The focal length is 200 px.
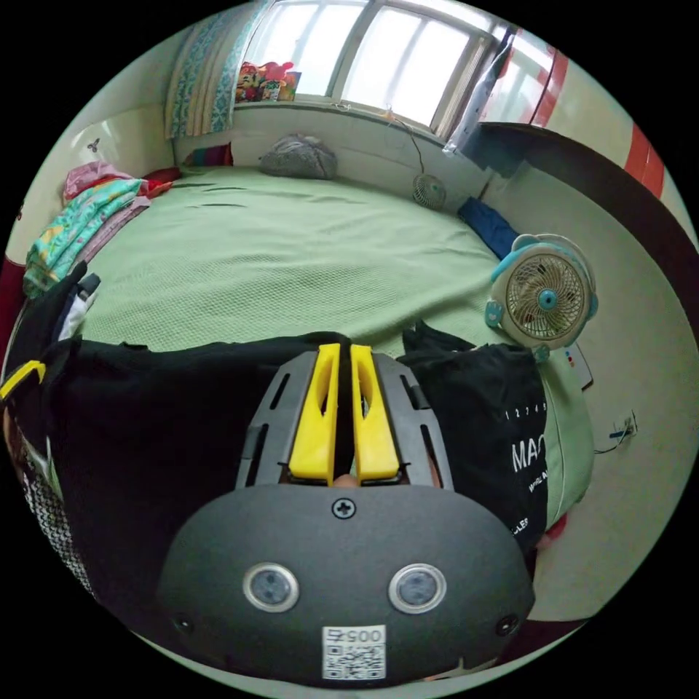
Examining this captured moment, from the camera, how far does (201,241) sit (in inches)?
13.24

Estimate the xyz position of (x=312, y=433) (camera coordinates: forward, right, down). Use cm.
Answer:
(6.9, -1.4, 2.9)

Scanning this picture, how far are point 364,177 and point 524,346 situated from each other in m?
1.146

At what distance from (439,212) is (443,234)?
40.5 cm

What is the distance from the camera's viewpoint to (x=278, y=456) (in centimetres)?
6.1

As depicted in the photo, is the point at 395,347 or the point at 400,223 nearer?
the point at 395,347

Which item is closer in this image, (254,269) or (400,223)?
(254,269)

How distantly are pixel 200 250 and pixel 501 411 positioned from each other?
0.592 metres

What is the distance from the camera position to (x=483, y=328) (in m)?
0.397

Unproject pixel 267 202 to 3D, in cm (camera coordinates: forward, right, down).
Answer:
(51.6, -27.1, -48.6)

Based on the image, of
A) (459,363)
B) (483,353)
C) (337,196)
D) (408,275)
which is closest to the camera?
(459,363)

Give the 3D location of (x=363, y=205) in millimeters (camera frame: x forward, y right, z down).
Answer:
(656, 45, -561)

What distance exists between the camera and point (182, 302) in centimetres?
25.0

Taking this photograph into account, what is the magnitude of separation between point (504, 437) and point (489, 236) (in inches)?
42.99

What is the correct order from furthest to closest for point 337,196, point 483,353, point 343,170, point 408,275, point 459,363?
point 343,170
point 337,196
point 408,275
point 483,353
point 459,363

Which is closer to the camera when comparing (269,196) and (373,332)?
(373,332)

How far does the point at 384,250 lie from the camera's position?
46.2 centimetres

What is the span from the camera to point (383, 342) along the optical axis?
0.959 feet

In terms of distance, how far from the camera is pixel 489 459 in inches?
7.01

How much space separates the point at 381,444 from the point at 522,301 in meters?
0.493

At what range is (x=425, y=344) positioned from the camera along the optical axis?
0.285 m

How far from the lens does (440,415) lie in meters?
0.195

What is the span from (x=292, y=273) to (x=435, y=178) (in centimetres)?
113.9
